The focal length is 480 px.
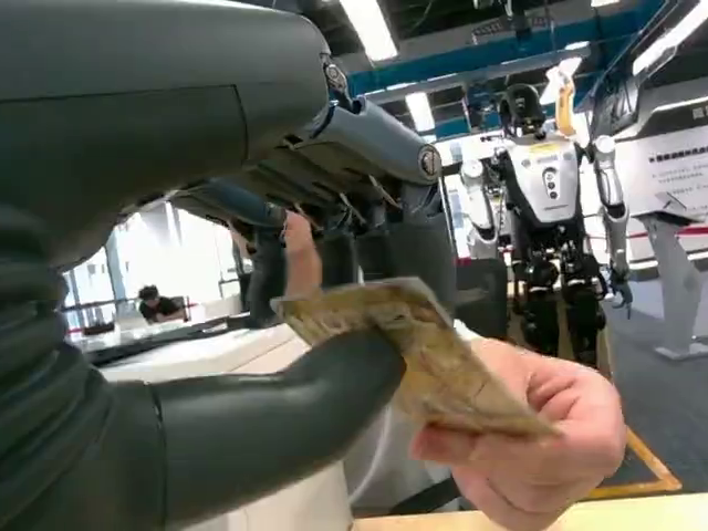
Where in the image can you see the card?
(425, 358)

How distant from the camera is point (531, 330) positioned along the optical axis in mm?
1955

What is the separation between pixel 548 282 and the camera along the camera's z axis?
6.087 feet

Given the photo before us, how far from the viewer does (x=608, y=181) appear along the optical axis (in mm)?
1760

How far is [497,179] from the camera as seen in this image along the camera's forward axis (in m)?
1.872

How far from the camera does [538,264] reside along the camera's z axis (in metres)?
1.852
